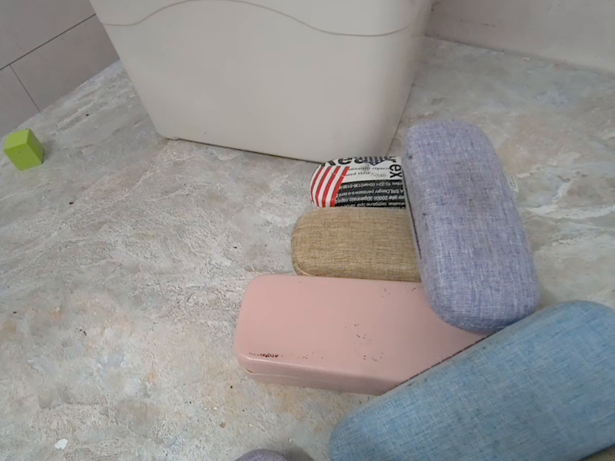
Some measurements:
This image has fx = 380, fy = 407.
[request] Can you tell how far pixel x=13, y=280 is from the camera?
[reply] 13.5 inches.
[request] How far does pixel x=410, y=3 lie from the point of view of this shot?
[reply] 10.8 inches.
[request] From pixel x=13, y=280, how far is pixel x=310, y=23?
[reply] 13.7 inches.
[request] How much greater is the camera distance to pixel x=132, y=260 than to pixel x=336, y=5?
[reply] 2.9 inches.
[request] Roughly how far is pixel x=311, y=68 from pixel x=410, y=3 in the actual scene?
[reply] 3.1 inches.
[request] What is the depth value of pixel x=189, y=128?
[reply] 16.6 inches.
[request] Measure how far pixel x=189, y=128 and pixel x=132, y=260 are from each other.
[reply] 6.1 inches.
